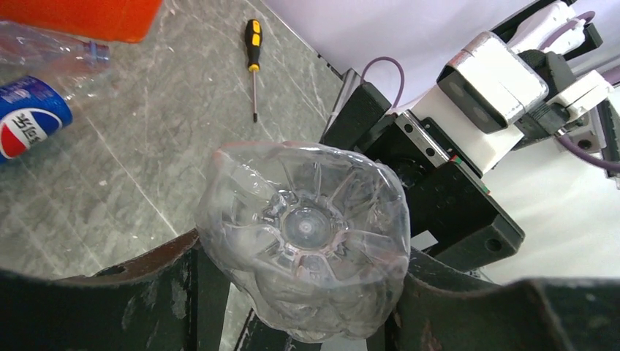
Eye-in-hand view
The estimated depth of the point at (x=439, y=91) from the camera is 7 in.
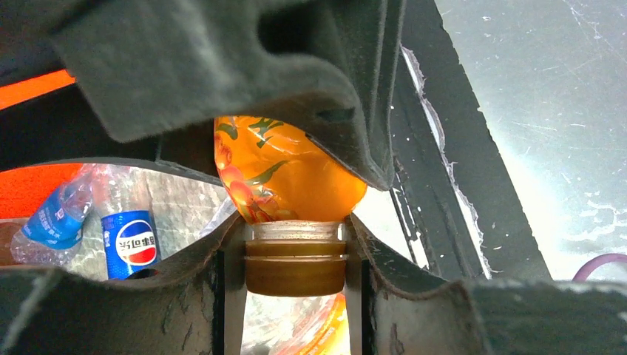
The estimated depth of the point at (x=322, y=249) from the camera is 4 in.
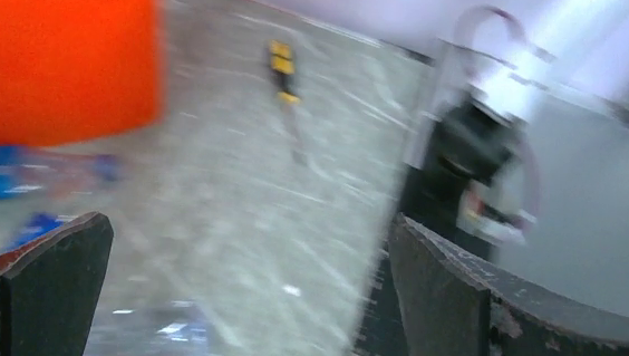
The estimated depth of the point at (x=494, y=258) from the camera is 23 in.
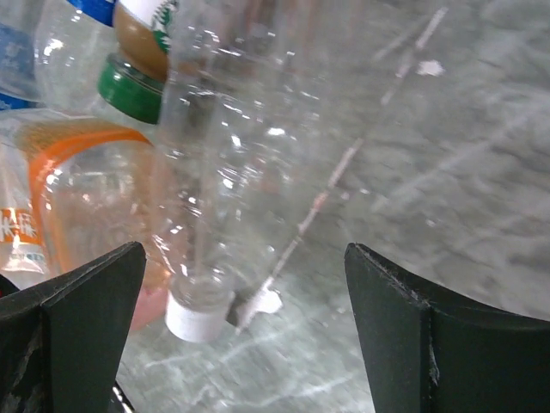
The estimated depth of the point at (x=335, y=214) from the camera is 7 in.
